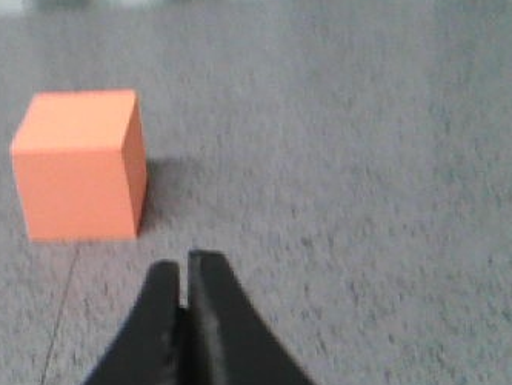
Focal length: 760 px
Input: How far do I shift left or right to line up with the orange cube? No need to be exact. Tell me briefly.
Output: Estimate: 2 inches left.
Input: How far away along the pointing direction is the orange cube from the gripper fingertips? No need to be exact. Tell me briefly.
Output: 10 inches from the fingertips.
